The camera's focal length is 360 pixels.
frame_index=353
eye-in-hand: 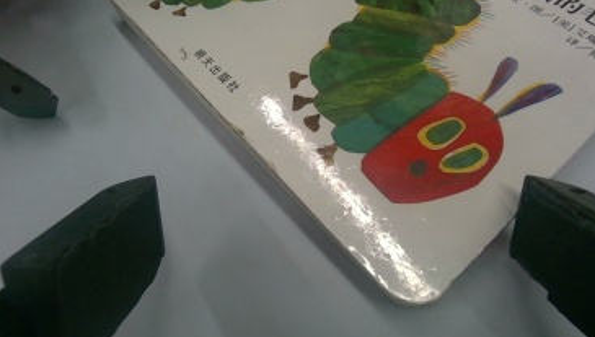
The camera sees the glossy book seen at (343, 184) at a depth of 9.2 cm.
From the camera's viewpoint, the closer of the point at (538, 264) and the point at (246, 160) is the point at (538, 264).
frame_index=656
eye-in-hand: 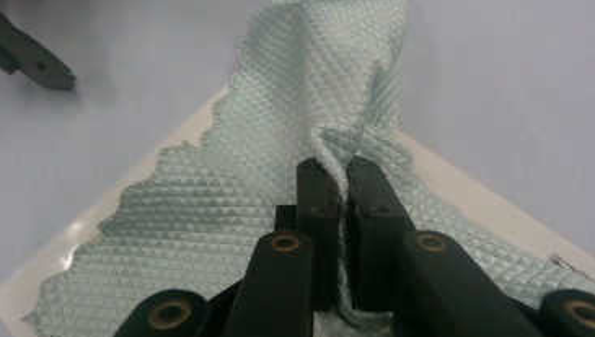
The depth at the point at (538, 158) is 13.4 cm.
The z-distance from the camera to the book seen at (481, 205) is 12.8 cm.
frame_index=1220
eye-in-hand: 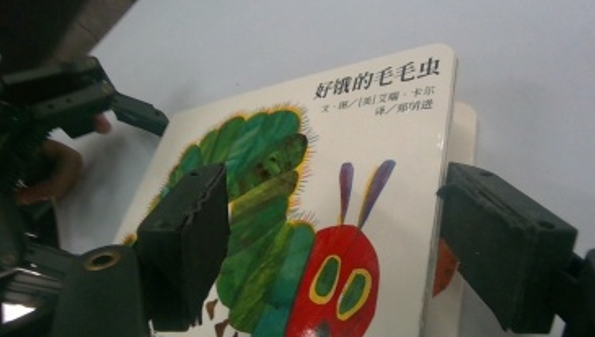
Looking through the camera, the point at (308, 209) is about 12.4 cm away.
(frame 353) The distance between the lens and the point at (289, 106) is 10.4 cm.
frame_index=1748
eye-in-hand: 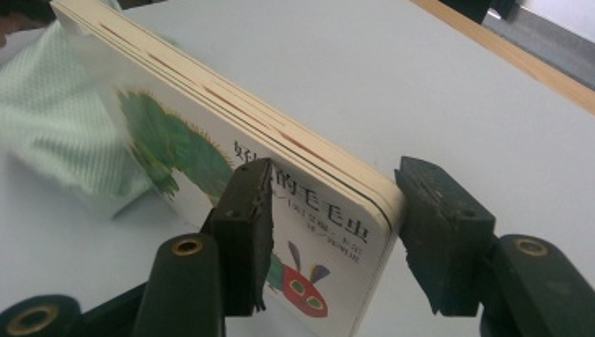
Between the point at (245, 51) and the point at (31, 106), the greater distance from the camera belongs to the point at (245, 51).
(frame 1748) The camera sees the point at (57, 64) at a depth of 23.8 cm.
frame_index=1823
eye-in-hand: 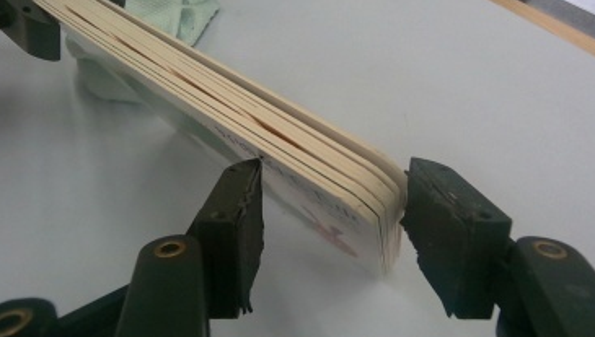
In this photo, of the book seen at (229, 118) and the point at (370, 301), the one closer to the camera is the book seen at (229, 118).
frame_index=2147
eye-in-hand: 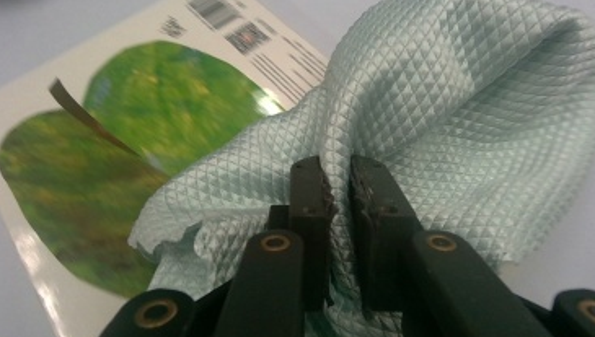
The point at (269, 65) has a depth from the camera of 14.3 cm.
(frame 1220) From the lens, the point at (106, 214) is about 24.8 cm away.
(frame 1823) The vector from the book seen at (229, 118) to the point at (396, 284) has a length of 13.7 cm.
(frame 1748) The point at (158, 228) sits 23.1 cm from the camera.
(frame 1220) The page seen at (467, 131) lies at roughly 13.4 cm from the camera.
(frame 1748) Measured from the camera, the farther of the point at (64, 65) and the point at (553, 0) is the point at (553, 0).
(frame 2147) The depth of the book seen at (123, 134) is 13.2 cm.
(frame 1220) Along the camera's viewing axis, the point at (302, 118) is 16.1 cm out.
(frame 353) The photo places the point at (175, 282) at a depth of 10.5 cm.
